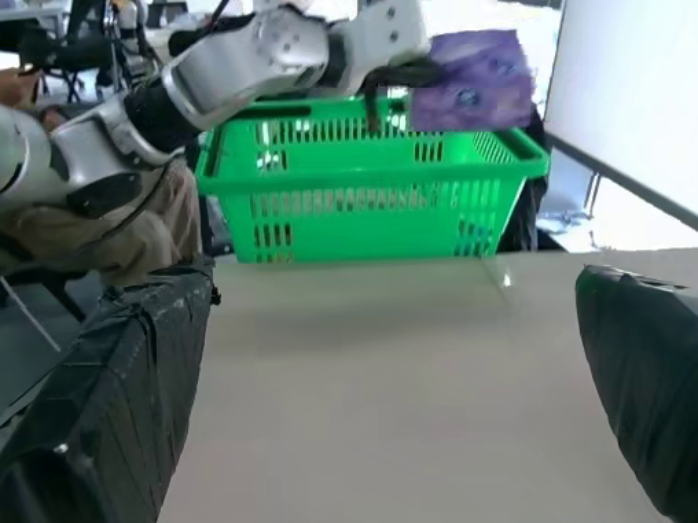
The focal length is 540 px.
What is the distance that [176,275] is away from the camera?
0.298 ft

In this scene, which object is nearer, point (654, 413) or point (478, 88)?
point (654, 413)

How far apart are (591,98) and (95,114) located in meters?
1.009

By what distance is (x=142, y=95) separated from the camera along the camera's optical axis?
1.332 feet

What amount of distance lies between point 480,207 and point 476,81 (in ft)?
0.561

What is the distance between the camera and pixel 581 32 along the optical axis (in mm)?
1121

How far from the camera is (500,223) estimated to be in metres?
0.639

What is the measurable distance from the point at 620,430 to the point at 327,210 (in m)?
0.523

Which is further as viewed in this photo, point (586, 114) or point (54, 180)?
point (586, 114)

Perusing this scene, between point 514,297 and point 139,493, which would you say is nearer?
point 139,493

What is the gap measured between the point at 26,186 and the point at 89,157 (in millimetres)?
52

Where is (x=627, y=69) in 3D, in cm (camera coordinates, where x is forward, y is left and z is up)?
(101.6, -52.6, 36.4)

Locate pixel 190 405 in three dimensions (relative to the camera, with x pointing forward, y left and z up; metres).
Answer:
(0.090, 0.026, -0.024)

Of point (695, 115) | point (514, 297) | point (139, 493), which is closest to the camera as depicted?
point (139, 493)

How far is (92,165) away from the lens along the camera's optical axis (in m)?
0.413

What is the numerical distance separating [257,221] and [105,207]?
18.8 centimetres

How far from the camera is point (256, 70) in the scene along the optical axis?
0.388m

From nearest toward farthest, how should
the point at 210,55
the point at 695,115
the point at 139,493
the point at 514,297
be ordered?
the point at 139,493, the point at 210,55, the point at 514,297, the point at 695,115

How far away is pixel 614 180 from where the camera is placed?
42.26 inches

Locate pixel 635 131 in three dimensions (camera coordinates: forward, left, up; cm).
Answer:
(101.2, -53.6, 24.5)

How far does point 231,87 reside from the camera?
15.28 inches

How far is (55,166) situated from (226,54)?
0.502 feet

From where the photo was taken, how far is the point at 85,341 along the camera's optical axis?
6.8 cm
